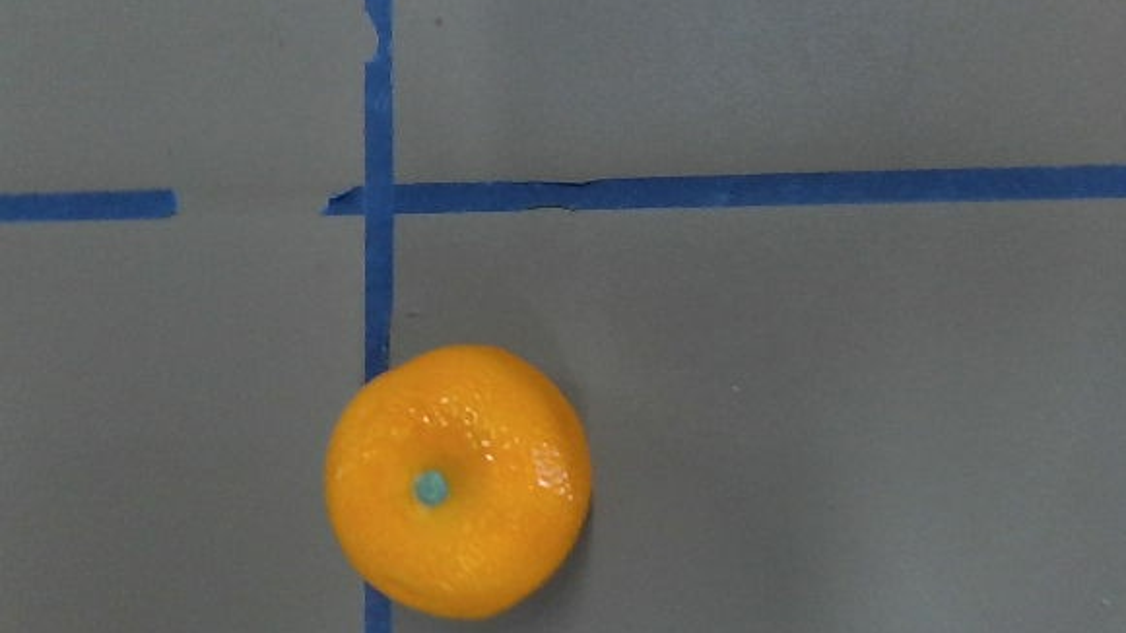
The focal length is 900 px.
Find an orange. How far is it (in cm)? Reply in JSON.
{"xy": [459, 461], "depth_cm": 23.6}
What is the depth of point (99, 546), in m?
0.31
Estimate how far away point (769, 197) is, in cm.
27.8
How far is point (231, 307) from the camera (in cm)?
30.0
